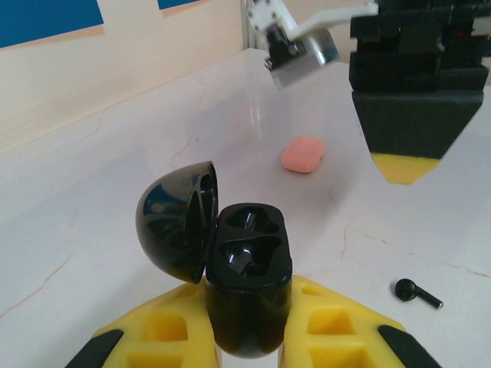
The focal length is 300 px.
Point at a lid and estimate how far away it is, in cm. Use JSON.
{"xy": [178, 207], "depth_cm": 6.6}
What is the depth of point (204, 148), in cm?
42.2
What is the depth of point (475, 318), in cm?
21.7
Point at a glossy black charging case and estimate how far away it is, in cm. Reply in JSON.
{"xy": [241, 244], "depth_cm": 8.0}
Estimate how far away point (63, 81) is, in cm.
50.8
